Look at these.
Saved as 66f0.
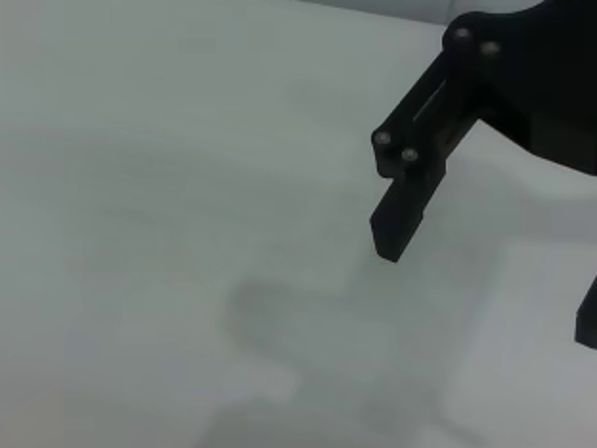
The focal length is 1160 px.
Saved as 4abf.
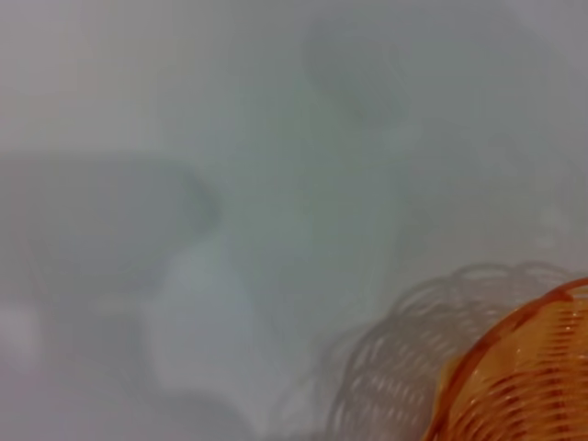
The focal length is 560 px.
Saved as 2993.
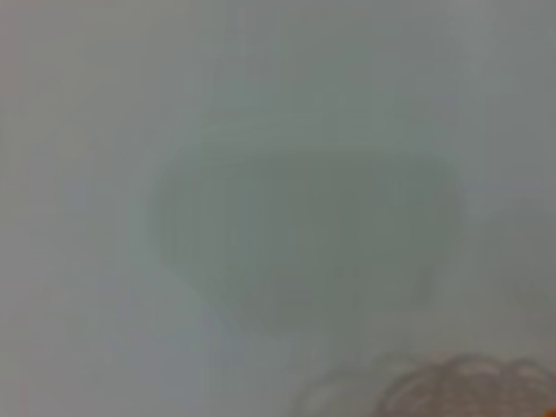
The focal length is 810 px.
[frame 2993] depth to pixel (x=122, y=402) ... 7.7 in.
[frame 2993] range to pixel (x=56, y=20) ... 8.3 in.
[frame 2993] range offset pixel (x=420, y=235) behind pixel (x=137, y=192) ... 2.5 in.
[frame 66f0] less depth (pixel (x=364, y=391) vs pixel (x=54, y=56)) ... Pixel (x=364, y=391).
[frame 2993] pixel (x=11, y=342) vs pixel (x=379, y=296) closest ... Pixel (x=11, y=342).
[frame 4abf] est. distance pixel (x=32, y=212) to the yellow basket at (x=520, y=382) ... 7.3 in.
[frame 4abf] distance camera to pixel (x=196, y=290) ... 7.9 in.
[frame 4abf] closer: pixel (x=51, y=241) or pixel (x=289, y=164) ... Pixel (x=51, y=241).
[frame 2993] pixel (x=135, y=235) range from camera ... 8.2 in.
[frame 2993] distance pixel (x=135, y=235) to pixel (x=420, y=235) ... 4.3 in.
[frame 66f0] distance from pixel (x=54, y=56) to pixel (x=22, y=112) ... 3.2 in.
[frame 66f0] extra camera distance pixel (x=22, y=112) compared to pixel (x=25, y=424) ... 8.4 in.
